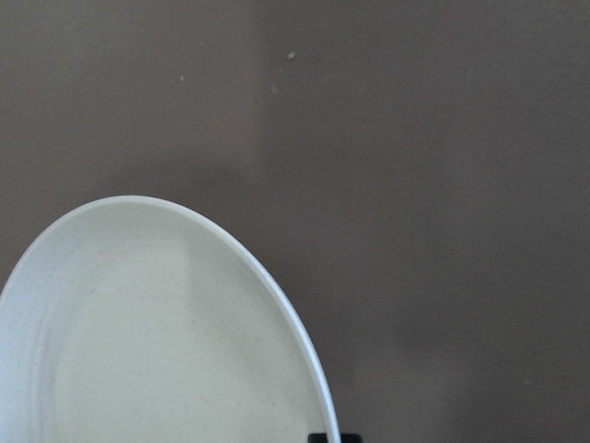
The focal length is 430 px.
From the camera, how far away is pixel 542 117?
0.543ft

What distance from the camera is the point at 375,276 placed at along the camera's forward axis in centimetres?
19.1

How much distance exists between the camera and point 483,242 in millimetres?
174

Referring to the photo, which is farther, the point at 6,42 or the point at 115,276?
the point at 6,42

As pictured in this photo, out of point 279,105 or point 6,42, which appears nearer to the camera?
point 279,105

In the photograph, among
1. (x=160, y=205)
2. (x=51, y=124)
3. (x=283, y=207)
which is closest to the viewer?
(x=160, y=205)

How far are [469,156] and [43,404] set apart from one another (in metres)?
0.25

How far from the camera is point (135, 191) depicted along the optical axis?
24.0cm

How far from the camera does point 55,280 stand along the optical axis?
0.709 ft

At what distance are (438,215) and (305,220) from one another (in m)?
0.06

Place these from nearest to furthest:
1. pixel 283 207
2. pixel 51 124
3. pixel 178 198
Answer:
pixel 283 207, pixel 178 198, pixel 51 124

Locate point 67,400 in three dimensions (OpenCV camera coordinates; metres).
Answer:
(-0.120, 0.094, 0.229)

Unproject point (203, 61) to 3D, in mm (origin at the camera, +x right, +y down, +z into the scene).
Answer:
(-47, -81, 221)

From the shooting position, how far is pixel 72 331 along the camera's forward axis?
225 millimetres

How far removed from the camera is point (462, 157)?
17.6 centimetres

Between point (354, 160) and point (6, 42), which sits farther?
point (6, 42)

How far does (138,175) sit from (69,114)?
0.06 meters

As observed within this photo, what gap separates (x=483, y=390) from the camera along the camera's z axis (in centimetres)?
17.6

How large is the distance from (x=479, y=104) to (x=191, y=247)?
13.4cm

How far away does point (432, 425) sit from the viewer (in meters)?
0.18

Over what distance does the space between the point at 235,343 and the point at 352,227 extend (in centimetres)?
7.2

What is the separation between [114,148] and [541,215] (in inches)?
8.44

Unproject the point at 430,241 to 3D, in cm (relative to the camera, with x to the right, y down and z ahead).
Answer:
(5.7, 0.8, 18.2)
